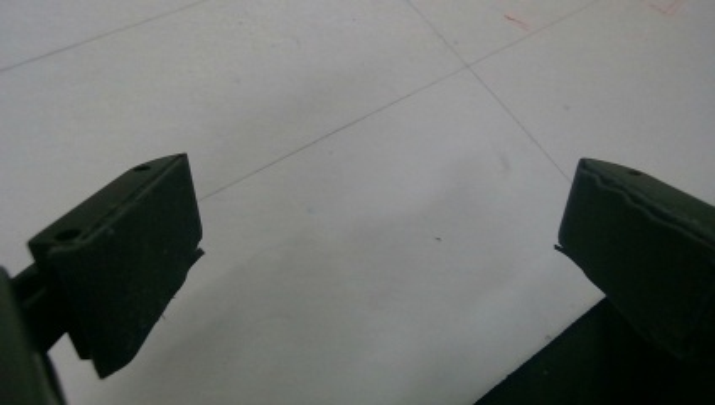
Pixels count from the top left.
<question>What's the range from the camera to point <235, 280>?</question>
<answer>Approx. 12.1 cm</answer>
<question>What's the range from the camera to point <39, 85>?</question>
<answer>Approx. 14.2 cm</answer>
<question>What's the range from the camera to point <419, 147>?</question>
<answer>Approx. 14.8 cm</answer>
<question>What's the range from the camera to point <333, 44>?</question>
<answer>Approx. 16.5 cm</answer>
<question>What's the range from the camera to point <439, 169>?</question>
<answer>Approx. 14.5 cm</answer>
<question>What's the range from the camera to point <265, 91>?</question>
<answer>Approx. 15.2 cm</answer>
